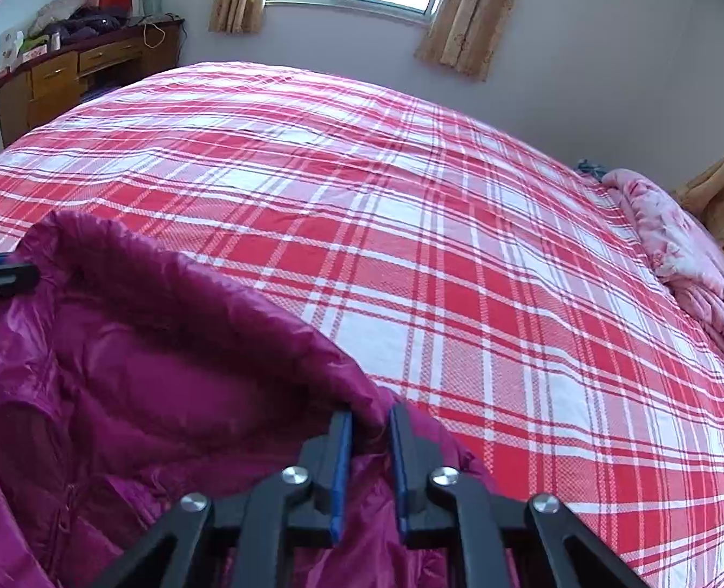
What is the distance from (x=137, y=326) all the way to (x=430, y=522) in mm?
153

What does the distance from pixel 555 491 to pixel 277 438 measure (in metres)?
0.17

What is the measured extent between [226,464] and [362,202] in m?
0.25

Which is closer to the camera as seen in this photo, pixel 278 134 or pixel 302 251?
pixel 302 251

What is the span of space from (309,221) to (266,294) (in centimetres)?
8.8

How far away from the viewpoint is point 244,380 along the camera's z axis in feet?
0.43

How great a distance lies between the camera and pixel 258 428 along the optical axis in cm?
12.5

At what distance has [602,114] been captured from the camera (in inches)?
41.63

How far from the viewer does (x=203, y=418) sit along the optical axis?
12.1cm

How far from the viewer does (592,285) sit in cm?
32.4

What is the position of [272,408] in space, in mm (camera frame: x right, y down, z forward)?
(-38, 47, 128)

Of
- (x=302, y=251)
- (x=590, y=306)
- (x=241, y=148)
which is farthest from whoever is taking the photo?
(x=241, y=148)

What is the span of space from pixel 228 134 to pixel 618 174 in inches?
37.01

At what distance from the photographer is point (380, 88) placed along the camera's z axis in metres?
0.81

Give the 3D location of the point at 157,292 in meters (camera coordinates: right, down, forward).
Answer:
(-0.095, -0.003, 0.132)

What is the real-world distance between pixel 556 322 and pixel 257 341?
249 millimetres

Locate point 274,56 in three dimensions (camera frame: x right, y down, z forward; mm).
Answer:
(-473, -1308, 1404)

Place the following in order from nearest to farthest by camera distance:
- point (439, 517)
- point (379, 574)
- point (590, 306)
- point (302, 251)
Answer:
1. point (439, 517)
2. point (379, 574)
3. point (302, 251)
4. point (590, 306)

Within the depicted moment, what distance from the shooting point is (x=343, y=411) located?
0.11 m

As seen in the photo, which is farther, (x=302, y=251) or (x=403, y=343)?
(x=302, y=251)

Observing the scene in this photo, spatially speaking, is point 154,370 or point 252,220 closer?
point 154,370

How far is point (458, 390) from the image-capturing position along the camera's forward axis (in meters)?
0.18

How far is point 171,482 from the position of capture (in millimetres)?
106
